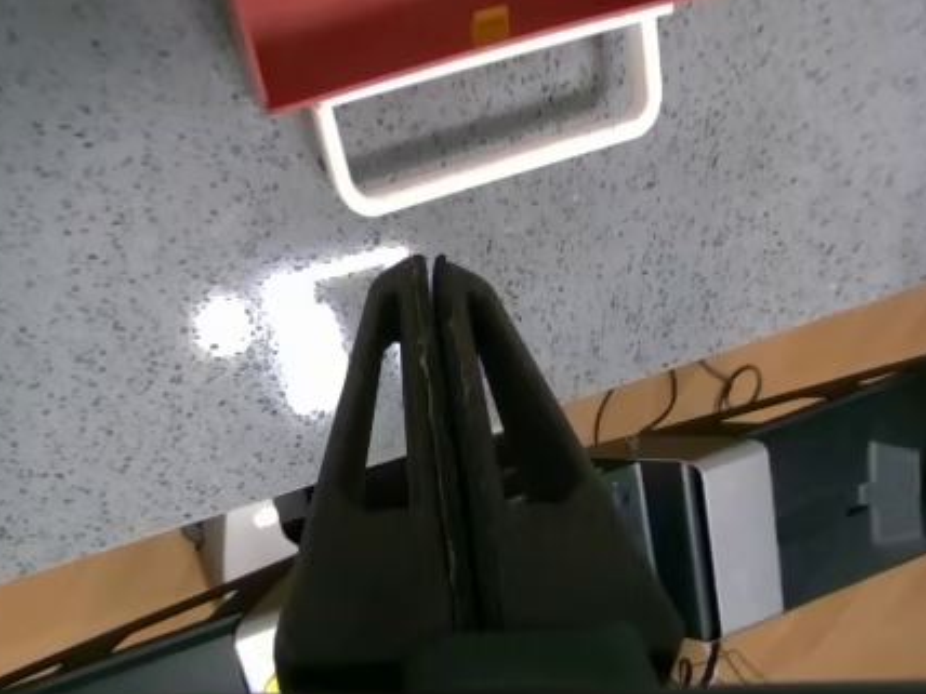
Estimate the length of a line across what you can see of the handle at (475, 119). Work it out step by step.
Actual size ≈ 14.9 cm
Edge pixels: (328, 164), (659, 65)
Apparent size = sqrt((659 - 328)^2 + (164 - 65)^2) = 345 px
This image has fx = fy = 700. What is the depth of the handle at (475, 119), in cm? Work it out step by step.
Distance from the camera = focal length * actual size / apparent size = 700 * 14.9 / 345 = 30.2 cm
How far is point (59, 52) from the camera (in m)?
0.275
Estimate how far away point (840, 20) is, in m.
0.355
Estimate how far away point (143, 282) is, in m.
0.309
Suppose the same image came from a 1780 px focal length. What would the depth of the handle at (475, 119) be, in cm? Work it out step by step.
Distance from the camera = focal length * actual size / apparent size = 1780 * 14.9 / 345 = 76.9 cm
